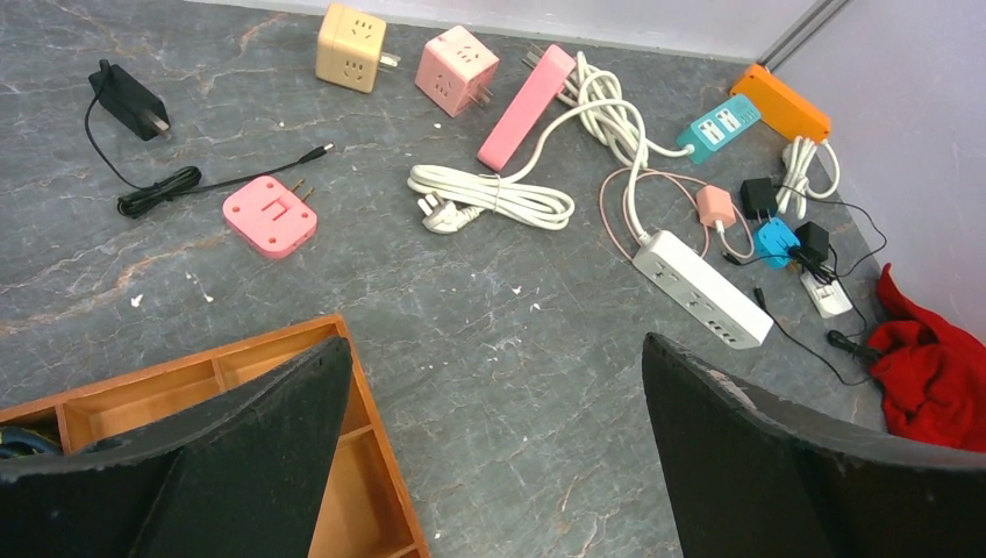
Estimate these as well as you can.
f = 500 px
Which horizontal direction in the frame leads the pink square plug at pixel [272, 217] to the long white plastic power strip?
right
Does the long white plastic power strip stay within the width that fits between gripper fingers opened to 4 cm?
nope
